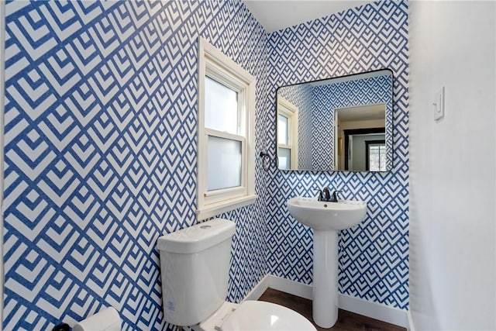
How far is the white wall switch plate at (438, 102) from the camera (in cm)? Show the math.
Edges: (438, 91), (438, 120)
Physical size ≈ 11.4 cm
Size in the image = 120 - 91 = 29 px
Focal length ≈ 240 px
Depth = focal length * physical size / size in the image = 240 * 11.4 / 29 = 94.3 cm
